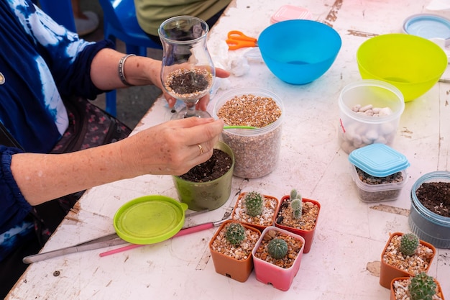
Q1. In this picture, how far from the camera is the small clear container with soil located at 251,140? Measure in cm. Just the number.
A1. 113.6

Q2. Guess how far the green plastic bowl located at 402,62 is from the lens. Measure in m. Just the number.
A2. 1.354

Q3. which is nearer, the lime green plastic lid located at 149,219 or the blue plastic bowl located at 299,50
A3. lime green plastic lid

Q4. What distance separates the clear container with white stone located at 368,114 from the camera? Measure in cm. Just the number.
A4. 120.2

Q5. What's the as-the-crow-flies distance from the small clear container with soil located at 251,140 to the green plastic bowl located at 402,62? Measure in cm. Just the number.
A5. 41.6

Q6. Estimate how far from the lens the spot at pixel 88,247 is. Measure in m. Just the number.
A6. 1.090

